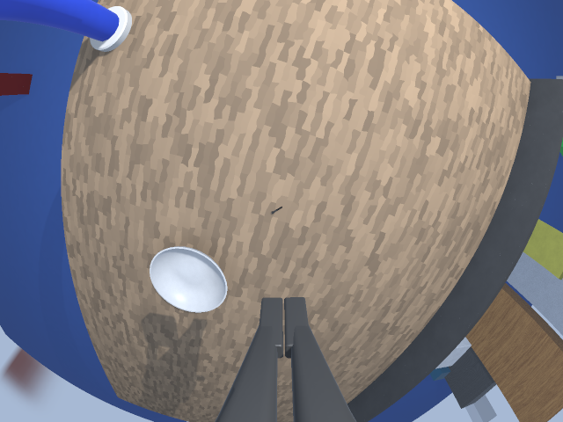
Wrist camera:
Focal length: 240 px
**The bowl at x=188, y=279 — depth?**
17.5 inches.

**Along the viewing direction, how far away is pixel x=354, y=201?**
15.9 inches.

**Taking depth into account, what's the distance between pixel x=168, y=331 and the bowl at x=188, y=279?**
8.4 inches.

